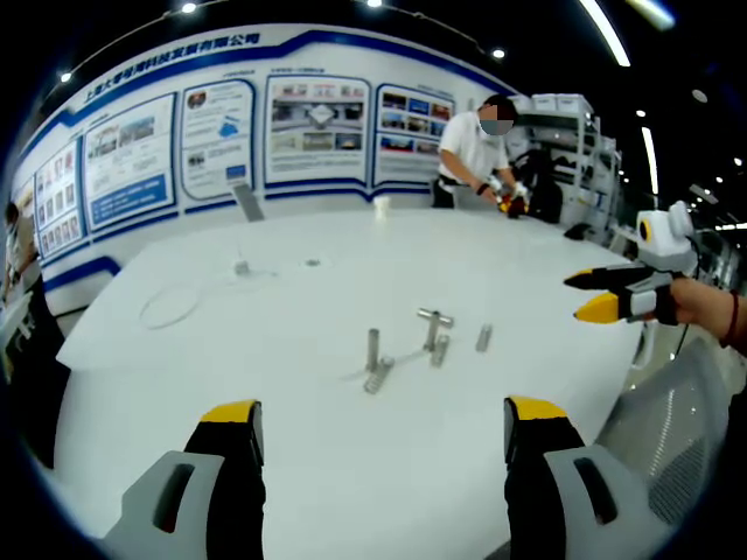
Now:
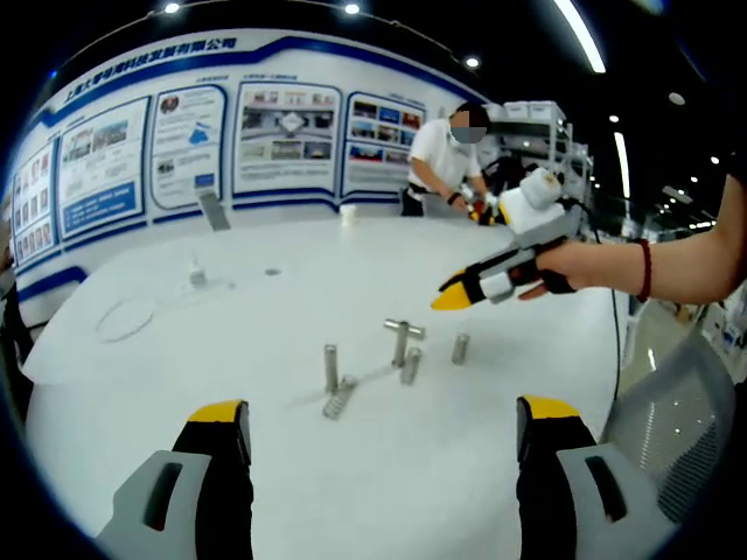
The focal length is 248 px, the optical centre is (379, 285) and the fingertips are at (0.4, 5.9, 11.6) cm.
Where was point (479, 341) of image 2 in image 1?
[501, 331]
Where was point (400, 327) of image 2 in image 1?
[432, 316]
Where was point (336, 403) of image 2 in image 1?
[375, 381]
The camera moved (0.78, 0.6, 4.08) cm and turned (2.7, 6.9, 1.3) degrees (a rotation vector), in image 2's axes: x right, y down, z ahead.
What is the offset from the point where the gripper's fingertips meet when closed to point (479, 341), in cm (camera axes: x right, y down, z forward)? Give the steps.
Same point in image 1: (501, 331)
Lens distortion: too large to triangulate
Depth ~ 33.5 cm
Right of the camera ~ 14.6 cm
Down from the camera ~ 8.1 cm
Offset = (right, down, depth) - fingertips = (14.6, 8.1, 33.5) - (0.4, 5.9, 11.6) = (14.2, 2.2, 21.9) cm
Would closing now pinch that exact spot? no
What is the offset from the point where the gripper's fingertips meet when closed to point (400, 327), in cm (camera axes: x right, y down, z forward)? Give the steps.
Same point in image 1: (432, 316)
Lens distortion: small
With the camera's turn undone = (432, 316) rotated by (-2.7, -6.9, -1.3) degrees = (402, 326)
Parallax in x = 402 - 400 = 2 px, too small to triangulate
Depth ~ 26.1 cm
Right of the camera = (x - centre x) * depth / focal length = (400 - 379) * 26.1 / 248 = 2.2 cm
Down from the camera = (y - centre y) * depth / focal length = (327 - 285) * 26.1 / 248 = 4.4 cm
Offset = (right, down, depth) - fingertips = (2.2, 4.4, 26.1) - (0.4, 5.9, 11.6) = (1.8, -1.5, 14.5) cm
Would closing now pinch that exact spot? no
